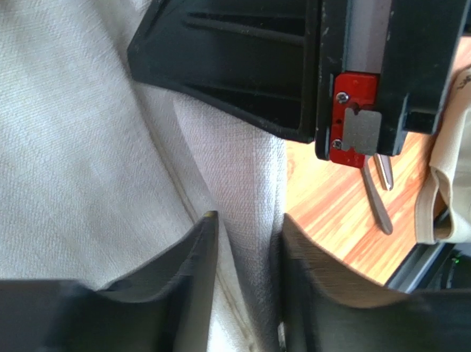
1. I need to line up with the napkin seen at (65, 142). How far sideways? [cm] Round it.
Estimate: 7 centimetres left.
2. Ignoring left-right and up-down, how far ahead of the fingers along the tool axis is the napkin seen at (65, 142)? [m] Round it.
About 0.01 metres.
